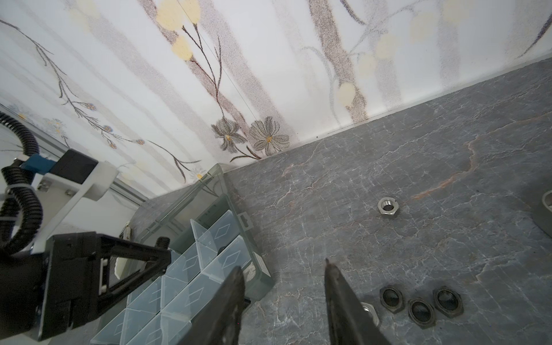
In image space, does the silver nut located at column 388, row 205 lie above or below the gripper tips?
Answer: The silver nut located at column 388, row 205 appears above the gripper tips in the frame.
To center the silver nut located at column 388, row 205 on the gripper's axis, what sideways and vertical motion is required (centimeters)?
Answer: The sideways and vertical offset from the gripper's axis to the silver nut located at column 388, row 205 is 14.6 cm to the right and 7.8 cm down.
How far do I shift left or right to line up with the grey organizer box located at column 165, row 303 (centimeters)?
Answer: Taken left-right from the claw, the grey organizer box located at column 165, row 303 is located 17.3 cm to the left.
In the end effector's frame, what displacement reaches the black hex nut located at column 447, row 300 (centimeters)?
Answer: The fingertips will meet the black hex nut located at column 447, row 300 after a gripper-frame move of 15.2 cm to the right, 9.7 cm down and 4.5 cm forward.
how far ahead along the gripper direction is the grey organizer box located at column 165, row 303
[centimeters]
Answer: The along-axis distance from the fingertips to the grey organizer box located at column 165, row 303 works out to 11.2 cm.
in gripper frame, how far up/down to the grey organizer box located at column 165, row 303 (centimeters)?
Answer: The up/down move of the end effector in its own frame that lines it up with the grey organizer box located at column 165, row 303 is 21.5 cm down.
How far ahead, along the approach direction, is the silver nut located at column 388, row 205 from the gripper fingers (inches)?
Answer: Along the tool axis, the silver nut located at column 388, row 205 sits beyond the tool tip by 6.0 in.
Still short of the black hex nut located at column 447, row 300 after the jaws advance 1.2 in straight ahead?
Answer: Yes
